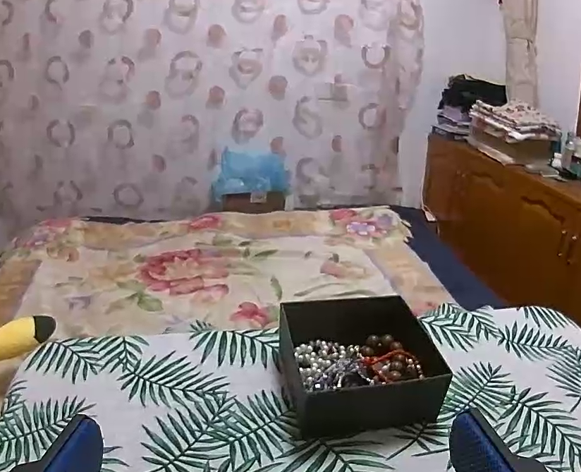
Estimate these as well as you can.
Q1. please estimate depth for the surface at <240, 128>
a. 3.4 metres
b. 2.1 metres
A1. b.

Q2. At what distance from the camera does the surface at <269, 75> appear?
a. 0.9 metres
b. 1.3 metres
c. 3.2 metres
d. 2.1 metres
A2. d.

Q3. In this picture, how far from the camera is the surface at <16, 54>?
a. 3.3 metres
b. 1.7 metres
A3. b.

